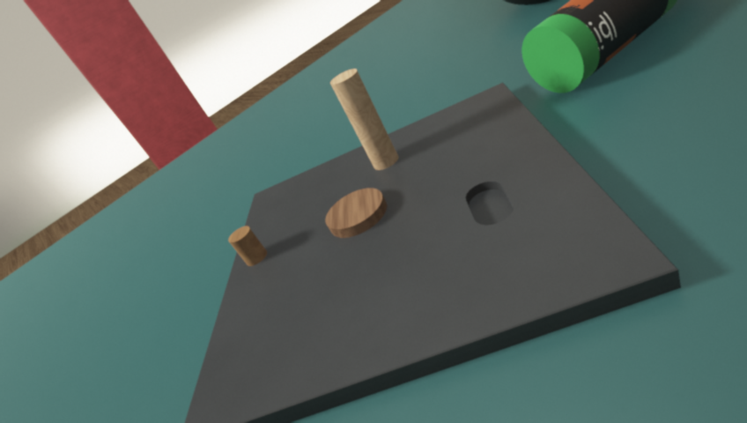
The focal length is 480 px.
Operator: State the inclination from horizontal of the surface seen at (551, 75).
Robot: 90°.
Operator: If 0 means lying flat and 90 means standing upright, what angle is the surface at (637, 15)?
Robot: 88°.
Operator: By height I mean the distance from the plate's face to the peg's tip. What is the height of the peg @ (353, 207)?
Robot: 0.7 centimetres.
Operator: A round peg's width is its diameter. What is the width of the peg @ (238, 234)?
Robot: 1.4 centimetres.
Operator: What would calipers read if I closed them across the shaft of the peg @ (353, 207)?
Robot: 3.6 centimetres.
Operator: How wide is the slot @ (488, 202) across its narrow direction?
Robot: 1.9 centimetres.
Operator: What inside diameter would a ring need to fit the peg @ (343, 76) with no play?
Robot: 1.8 centimetres.
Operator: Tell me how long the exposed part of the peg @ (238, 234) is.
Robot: 2.0 centimetres.
